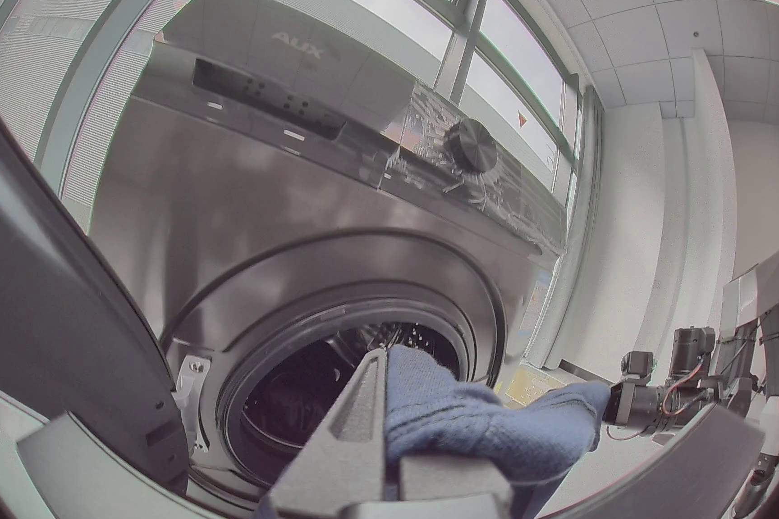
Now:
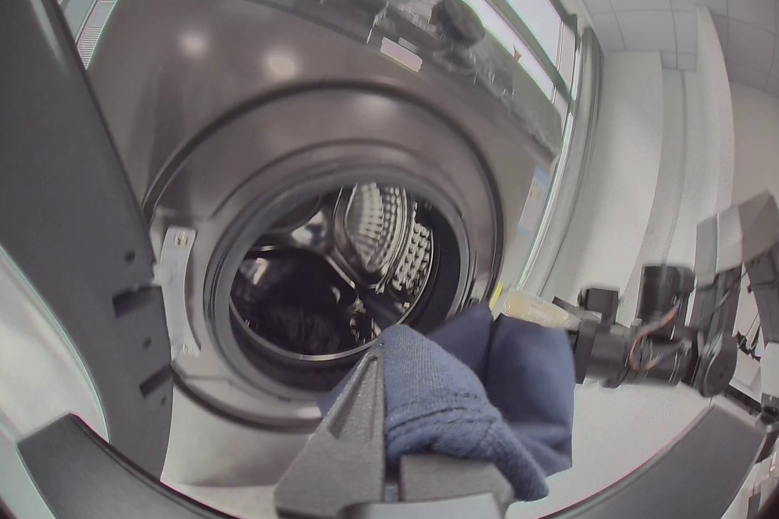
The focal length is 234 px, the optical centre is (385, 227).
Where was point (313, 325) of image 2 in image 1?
[313, 412]
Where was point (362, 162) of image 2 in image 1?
[370, 303]
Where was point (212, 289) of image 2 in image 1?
[225, 407]
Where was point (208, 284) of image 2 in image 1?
[222, 403]
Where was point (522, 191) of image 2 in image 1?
[525, 297]
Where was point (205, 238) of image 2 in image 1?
[219, 367]
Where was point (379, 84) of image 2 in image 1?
[389, 228]
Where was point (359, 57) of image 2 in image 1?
[370, 204]
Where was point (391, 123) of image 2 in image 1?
[399, 262]
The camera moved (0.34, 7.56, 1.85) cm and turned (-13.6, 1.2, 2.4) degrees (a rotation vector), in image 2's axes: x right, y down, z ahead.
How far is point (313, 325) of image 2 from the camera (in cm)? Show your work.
In image 1: (313, 412)
Lens distortion: too large to triangulate
Estimated depth ≈ 39.5 cm
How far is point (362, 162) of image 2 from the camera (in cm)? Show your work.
In image 1: (370, 303)
Lens distortion: small
Corrected for the turn = (370, 303) rotated by (13.6, -1.2, -2.4) degrees = (368, 246)
Shift in y = 246 − 162 = 84 px
Pixels from centre = 246 − 227 = 19 px
Depth = (focal length × move down − pixels from centre × move ahead) ÷ shift = (234 × 7.56 − 19 × 1.85) ÷ 84 = (1769.04 − 35.15) ÷ 84 = 1733.89 ÷ 84 = 20.6 cm
